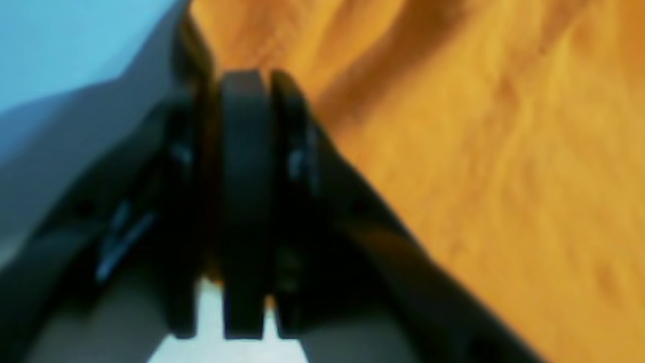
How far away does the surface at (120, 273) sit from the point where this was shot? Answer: Roughly 3.1 inches
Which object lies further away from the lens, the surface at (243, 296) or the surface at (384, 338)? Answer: The surface at (243, 296)
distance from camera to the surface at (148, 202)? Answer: Roughly 3.3 inches
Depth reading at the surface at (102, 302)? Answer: Roughly 3.0 inches
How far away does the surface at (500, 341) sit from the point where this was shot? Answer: Roughly 2.7 inches
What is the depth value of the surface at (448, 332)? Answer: Roughly 2.6 inches
